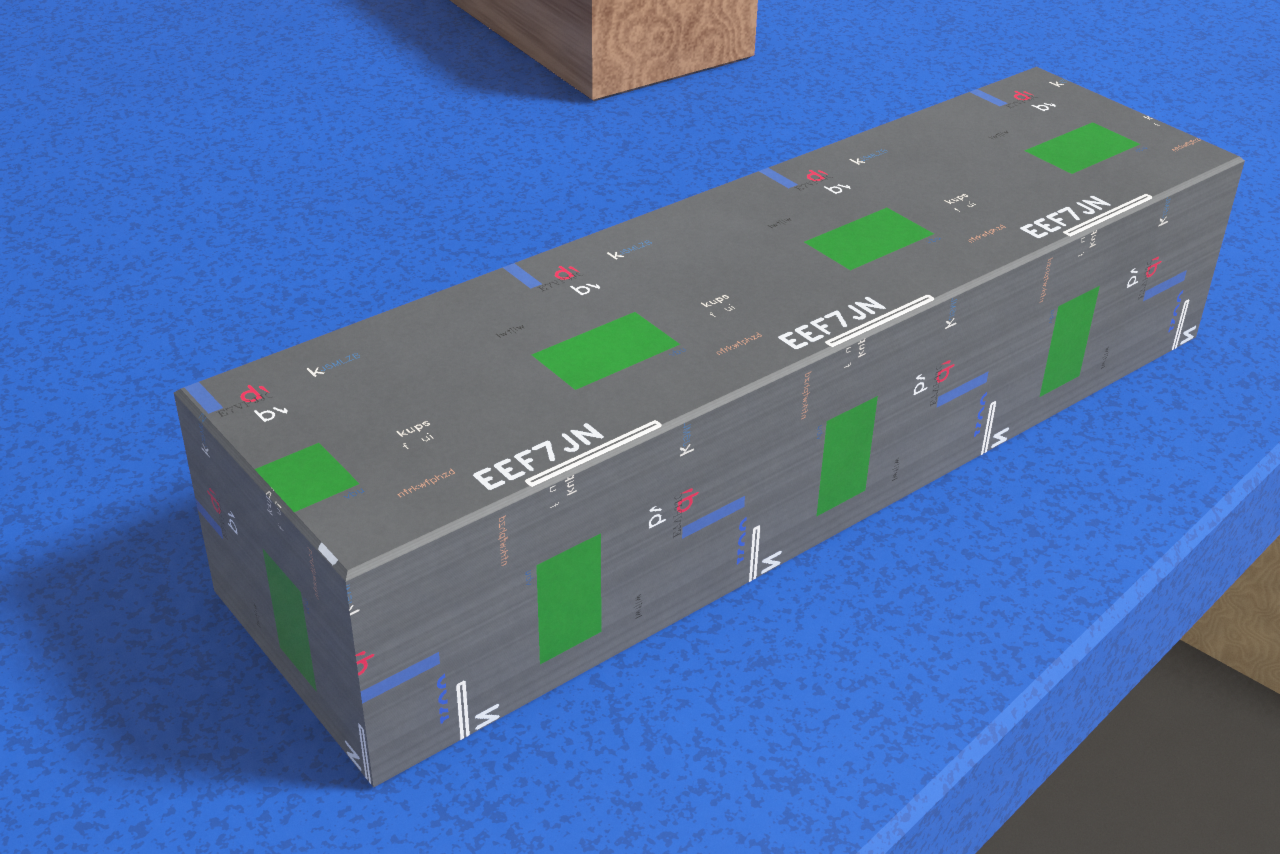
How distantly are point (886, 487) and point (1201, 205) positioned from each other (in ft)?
0.26

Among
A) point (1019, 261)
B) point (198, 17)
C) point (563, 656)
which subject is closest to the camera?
point (563, 656)

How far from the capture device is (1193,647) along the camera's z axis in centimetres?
129.9

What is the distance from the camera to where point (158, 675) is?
0.745 ft

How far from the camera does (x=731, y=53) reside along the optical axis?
1.296 ft

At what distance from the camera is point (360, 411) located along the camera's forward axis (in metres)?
0.21

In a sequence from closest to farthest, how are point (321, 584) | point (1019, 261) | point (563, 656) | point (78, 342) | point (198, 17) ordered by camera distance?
point (321, 584) → point (563, 656) → point (1019, 261) → point (78, 342) → point (198, 17)

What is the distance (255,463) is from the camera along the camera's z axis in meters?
0.20

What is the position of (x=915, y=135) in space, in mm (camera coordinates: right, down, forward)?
(50, -53, 282)

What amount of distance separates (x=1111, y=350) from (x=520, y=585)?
0.423ft

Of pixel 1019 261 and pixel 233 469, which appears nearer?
pixel 233 469

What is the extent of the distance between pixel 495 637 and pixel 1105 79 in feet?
0.84

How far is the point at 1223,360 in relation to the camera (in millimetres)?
295

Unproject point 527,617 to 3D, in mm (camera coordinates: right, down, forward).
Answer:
(-15, 26, 213)

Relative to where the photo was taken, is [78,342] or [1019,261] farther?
[78,342]

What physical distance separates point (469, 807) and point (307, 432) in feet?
0.18

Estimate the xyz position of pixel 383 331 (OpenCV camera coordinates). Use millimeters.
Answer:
(-38, -14, 229)

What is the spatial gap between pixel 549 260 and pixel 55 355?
0.348 feet

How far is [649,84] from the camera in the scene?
0.39 meters

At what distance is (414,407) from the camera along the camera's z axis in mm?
214

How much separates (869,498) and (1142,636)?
0.05 meters

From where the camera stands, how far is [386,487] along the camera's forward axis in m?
0.20
